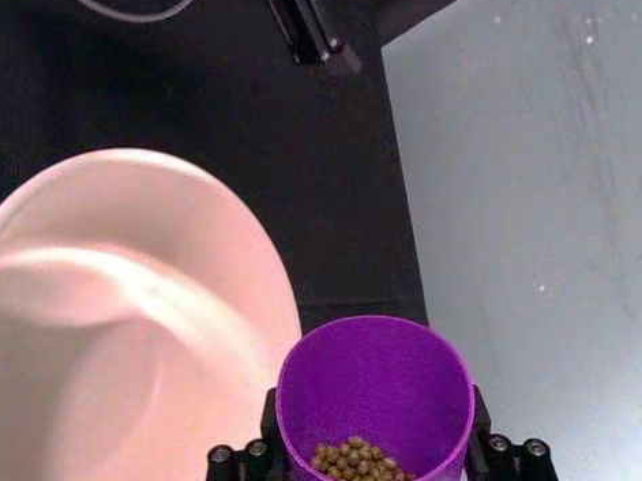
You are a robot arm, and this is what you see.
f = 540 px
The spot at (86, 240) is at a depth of 218 millimeters.
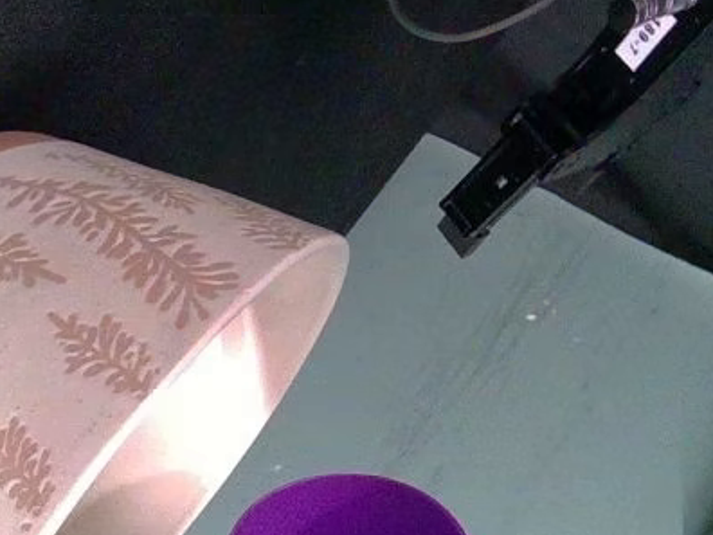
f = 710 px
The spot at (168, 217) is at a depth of 132 millimeters.
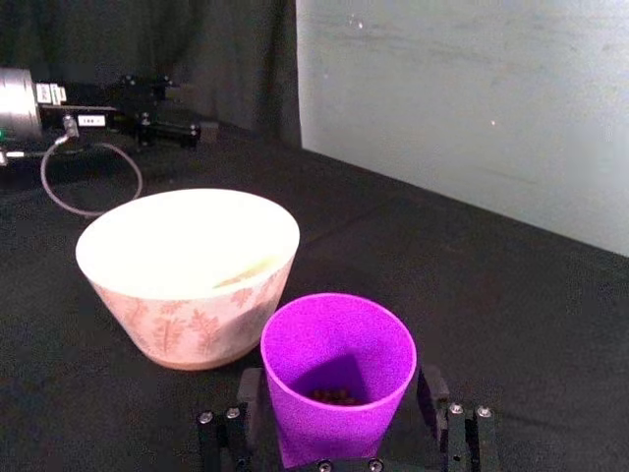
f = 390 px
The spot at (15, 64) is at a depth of 641 millimeters.
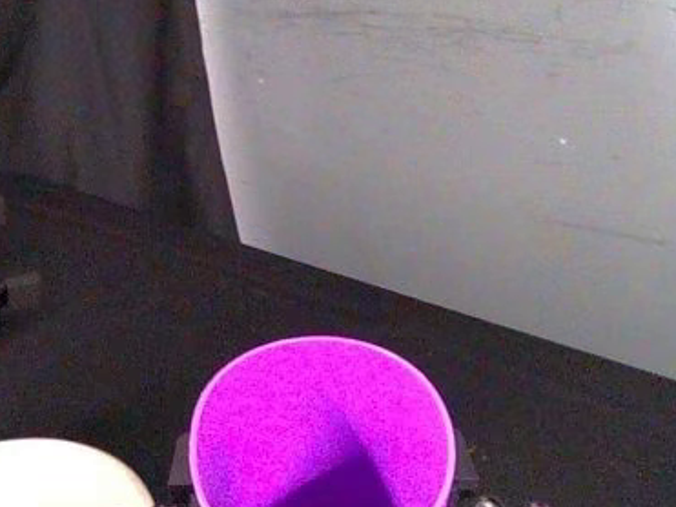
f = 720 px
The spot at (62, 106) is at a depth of 900 millimeters.
